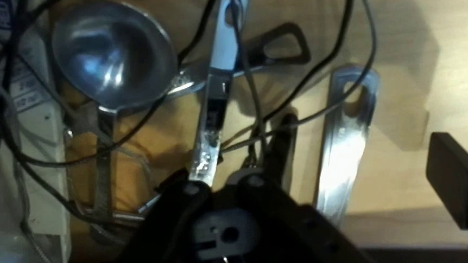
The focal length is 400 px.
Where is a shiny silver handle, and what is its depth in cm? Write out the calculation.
Position in the image: (344, 138)
Opposite edges: (322, 140), (364, 148)
Span in the image = sqrt((364 - 322)**2 + (148 - 140)**2) = 43 px
Actual span ~ 2.0 cm
Distance from the camera = focal length * actual span / span in the image = 400 * 2.0 / 43 = 18.6 cm
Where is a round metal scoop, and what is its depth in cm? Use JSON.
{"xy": [114, 53], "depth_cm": 14.9}
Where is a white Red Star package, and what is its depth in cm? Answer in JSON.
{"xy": [11, 78], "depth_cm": 14.8}
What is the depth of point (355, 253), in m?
0.078
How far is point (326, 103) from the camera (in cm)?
17.1
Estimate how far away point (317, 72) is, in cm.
16.4
